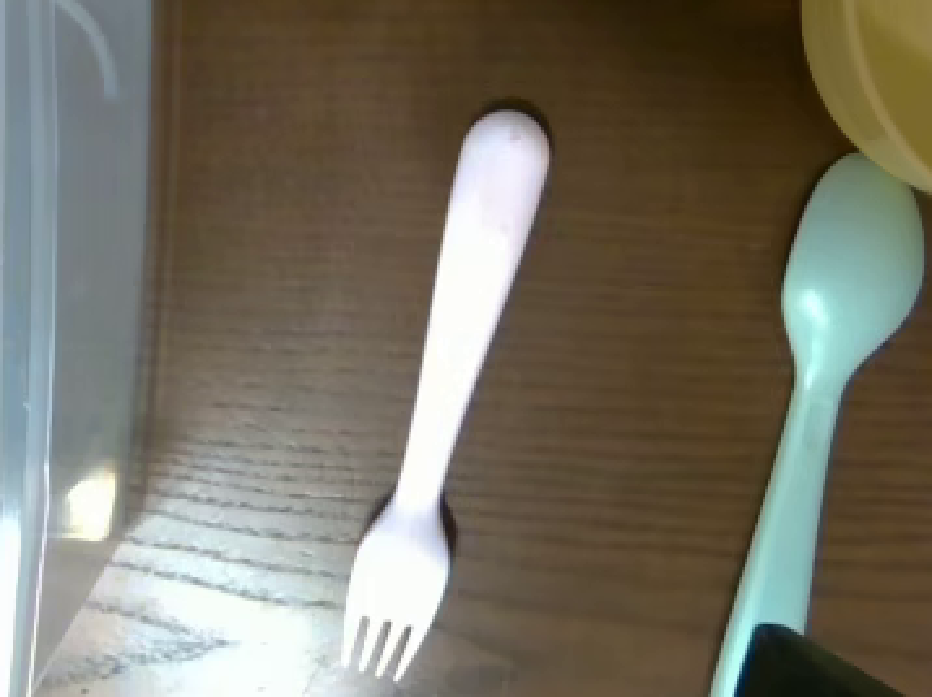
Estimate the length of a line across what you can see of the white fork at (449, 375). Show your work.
True size ~ 15.7 cm
Endpoints: (375, 672), (515, 112)
Apparent size = sqrt((515 - 375)**2 + (672 - 112)**2) = 577 px
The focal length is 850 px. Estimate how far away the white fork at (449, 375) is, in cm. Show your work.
Depth = focal length * true size / apparent size = 850 * 15.7 / 577 = 23.1 cm
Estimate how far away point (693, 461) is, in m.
0.225
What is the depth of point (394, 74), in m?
0.210
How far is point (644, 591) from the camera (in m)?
0.233
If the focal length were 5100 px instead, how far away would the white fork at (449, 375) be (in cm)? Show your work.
Depth = focal length * true size / apparent size = 5100 * 15.7 / 577 = 138.8 cm
